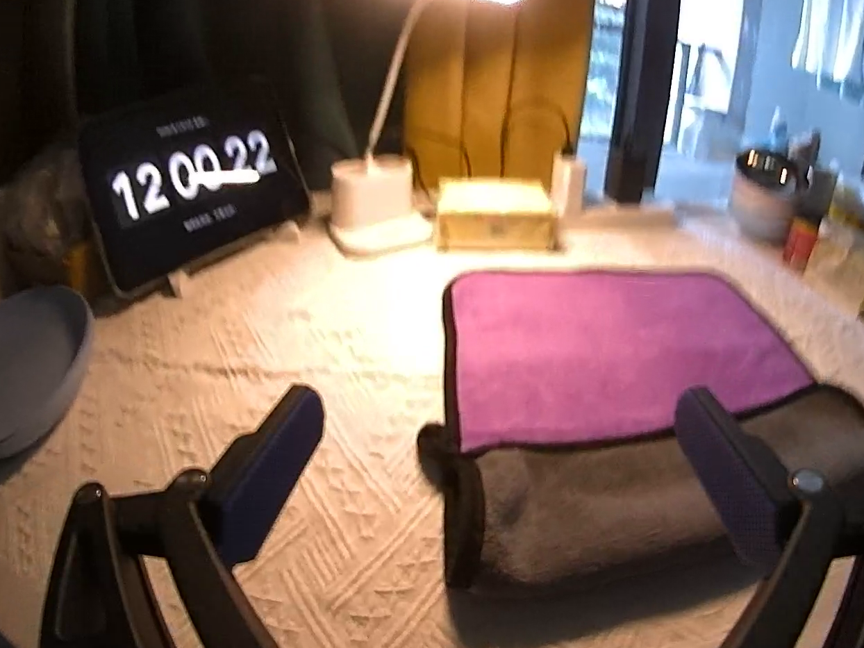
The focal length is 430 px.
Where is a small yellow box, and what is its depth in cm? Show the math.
Pixel: (482, 215)
Endpoints: (436, 214), (556, 214)
Apparent size = 556 - 436 = 120 px
Real size ≈ 12.1 cm
Depth = focal length · real size / apparent size = 430 · 12.1 / 120 = 43.4 cm
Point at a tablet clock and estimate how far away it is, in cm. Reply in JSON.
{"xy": [185, 174], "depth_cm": 33.7}
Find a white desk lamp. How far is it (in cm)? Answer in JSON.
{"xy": [374, 219], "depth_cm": 44.3}
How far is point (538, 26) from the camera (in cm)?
44.4
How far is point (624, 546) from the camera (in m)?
0.154
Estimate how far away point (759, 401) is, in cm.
25.5
